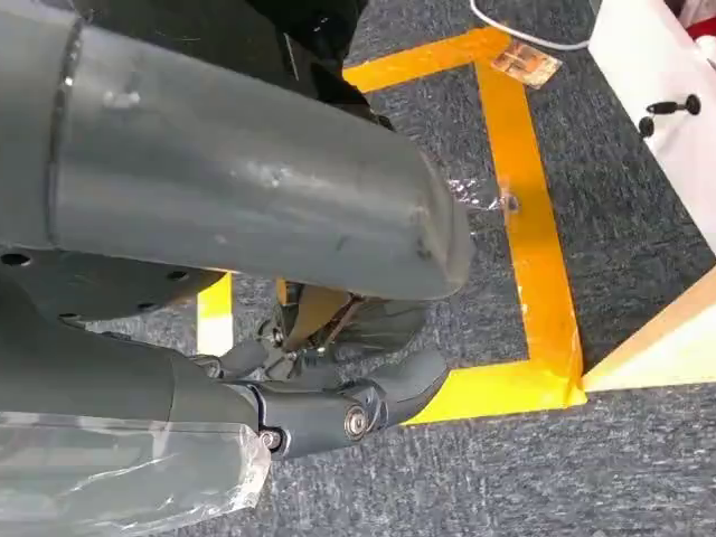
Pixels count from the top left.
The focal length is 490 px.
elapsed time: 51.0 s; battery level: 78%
For this image, determine the depth of the point at column 577, row 236. I need it in centimetres.
Answer:
67.7
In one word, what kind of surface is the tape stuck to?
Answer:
Carpet
What's the z-distance of the point at column 665, row 278 from the camera? I need it in centimetres.
Answer:
63.4
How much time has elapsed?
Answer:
The elapsed time is 51.0 seconds.
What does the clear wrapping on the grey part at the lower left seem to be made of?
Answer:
It seems to be made of thin, transparent plastic.
Determine whether the point at column 608, row 469 or the point at column 606, row 96 is closer to the camera.
Answer:
point at column 608, row 469
Tell which is farther away: the point at column 262, row 67 or the carpeted floor at column 624, row 480.
Answer:
carpeted floor at column 624, row 480
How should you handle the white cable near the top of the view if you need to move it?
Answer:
Lift it gently and avoid pulling it tight or snagging it.
